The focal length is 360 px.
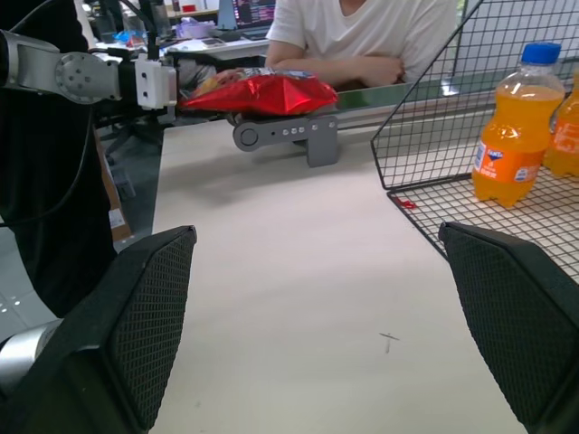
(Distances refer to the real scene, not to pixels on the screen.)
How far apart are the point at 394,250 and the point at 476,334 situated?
262mm

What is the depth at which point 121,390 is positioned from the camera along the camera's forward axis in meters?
0.061

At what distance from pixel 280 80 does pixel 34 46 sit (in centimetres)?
27.2

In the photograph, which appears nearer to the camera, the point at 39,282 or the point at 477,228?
the point at 477,228

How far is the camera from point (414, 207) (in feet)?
1.293

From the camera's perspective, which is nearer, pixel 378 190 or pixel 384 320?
pixel 384 320

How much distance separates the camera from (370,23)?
804 millimetres

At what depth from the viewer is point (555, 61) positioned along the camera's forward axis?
0.317 meters

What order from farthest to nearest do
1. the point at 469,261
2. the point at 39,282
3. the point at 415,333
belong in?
the point at 39,282
the point at 415,333
the point at 469,261

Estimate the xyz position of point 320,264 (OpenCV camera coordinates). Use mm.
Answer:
(33, 44, 332)

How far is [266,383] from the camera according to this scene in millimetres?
236

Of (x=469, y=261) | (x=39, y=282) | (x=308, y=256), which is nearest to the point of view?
(x=469, y=261)

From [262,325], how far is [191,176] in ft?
0.961

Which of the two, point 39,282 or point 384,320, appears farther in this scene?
point 39,282

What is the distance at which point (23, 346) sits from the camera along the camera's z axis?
1.058ft

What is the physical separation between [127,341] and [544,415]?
2.97 inches

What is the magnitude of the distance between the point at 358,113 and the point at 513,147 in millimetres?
196

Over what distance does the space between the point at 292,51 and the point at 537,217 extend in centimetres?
69.4

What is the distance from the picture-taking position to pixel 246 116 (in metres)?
0.464

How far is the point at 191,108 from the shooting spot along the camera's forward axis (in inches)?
17.40

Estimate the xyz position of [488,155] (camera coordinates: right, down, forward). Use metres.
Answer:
(0.209, -0.064, 0.362)

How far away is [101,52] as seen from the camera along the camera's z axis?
439mm

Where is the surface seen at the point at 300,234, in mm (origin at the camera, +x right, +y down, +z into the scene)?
(17, 18, 372)
